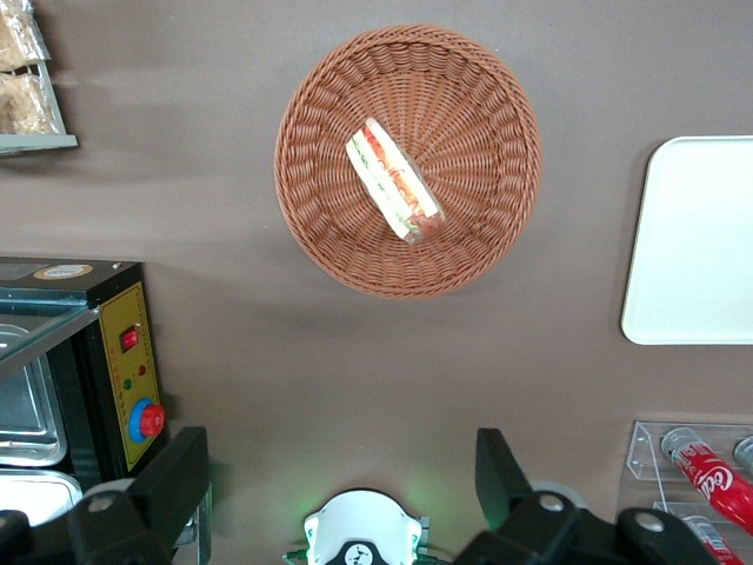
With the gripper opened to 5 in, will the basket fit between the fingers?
No

